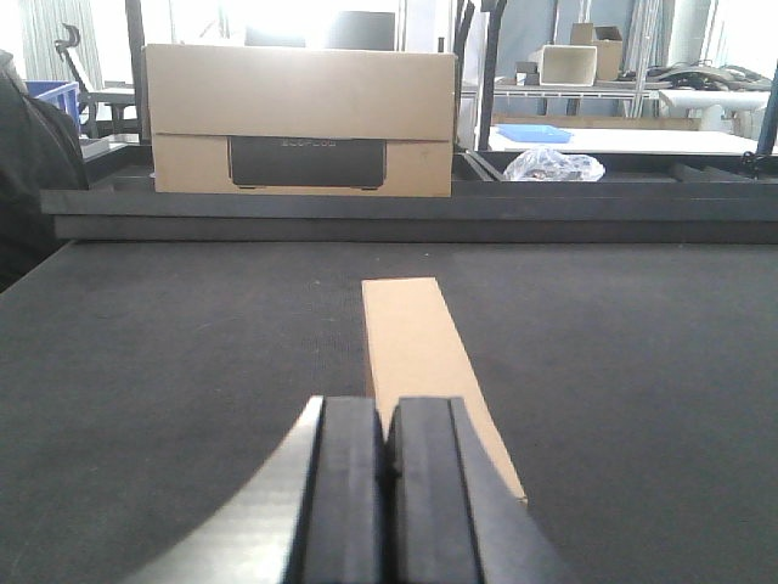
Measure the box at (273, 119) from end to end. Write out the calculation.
Real size ≈ 46.2 cm
Edge pixels: (151, 117), (452, 124)
Size in pixels = sqrt((452 - 151)^2 + (124 - 117)^2) = 301 px
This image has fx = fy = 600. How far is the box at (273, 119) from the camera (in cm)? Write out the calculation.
Distance = focal length * real size / size in pixels = 600 * 46.2 / 301 = 92.1 cm
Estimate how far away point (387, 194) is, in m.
0.961
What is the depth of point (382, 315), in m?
0.379
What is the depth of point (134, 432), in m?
0.500
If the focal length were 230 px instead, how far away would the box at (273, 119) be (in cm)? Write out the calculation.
Distance = focal length * real size / size in pixels = 230 * 46.2 / 301 = 35.3 cm
